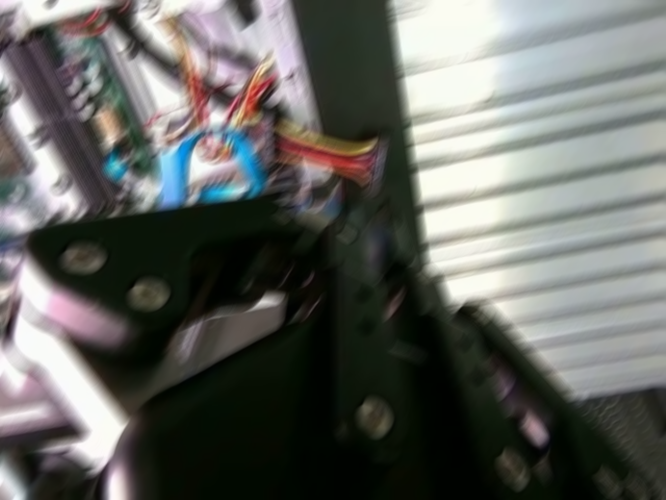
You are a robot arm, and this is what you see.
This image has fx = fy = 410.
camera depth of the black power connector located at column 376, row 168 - 16.6 centimetres.
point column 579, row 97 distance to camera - 33.1 centimetres.
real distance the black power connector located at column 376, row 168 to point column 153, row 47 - 18.9 centimetres.
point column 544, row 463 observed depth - 9.0 centimetres.
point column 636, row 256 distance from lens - 40.4 centimetres.
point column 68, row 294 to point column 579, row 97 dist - 38.3 centimetres.
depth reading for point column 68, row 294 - 6.4 centimetres.
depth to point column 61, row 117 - 31.1 centimetres.
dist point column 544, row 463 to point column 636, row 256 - 40.7 centimetres.
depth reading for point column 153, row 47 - 26.1 centimetres.
